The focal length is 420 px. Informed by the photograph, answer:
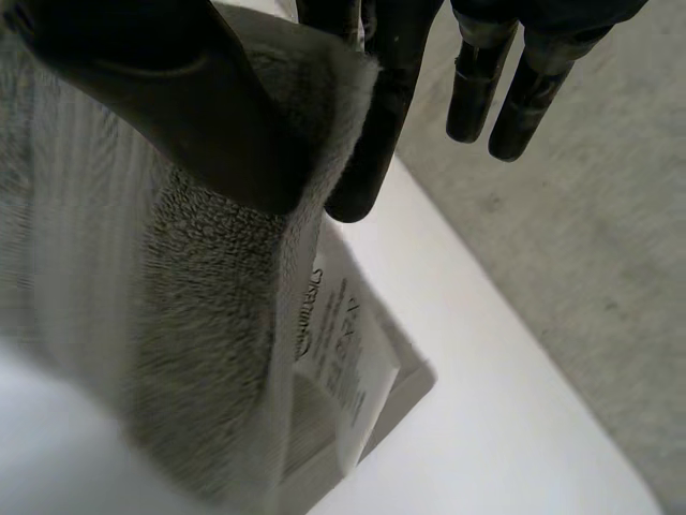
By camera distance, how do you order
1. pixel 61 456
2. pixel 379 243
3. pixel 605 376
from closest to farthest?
1. pixel 61 456
2. pixel 379 243
3. pixel 605 376

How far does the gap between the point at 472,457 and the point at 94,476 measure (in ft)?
0.901

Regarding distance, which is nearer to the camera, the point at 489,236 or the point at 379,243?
the point at 379,243

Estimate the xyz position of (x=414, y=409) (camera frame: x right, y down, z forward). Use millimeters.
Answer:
(58, 120, 325)

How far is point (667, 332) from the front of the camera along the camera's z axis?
0.508 metres

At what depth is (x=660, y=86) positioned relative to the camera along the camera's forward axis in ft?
1.607

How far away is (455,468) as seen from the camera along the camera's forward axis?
314 millimetres

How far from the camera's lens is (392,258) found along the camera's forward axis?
46.4 centimetres

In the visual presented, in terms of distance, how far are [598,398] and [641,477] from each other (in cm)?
10.6

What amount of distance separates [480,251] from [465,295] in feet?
0.416

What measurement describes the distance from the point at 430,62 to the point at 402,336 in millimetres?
463

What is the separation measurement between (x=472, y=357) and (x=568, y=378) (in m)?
0.235

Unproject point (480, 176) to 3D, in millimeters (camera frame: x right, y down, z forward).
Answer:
(208, -114, 620)

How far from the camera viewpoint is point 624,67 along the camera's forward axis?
1.665 ft

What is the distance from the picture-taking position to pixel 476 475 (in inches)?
12.79

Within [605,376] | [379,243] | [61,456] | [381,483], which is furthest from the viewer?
[605,376]

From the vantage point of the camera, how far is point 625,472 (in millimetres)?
520

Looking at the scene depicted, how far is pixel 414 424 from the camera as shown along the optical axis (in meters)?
0.314

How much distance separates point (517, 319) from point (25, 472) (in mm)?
574

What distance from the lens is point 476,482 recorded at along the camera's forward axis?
31.9 centimetres

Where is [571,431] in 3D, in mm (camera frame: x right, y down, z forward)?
(271, 207, 487)

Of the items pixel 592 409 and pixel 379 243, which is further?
pixel 592 409
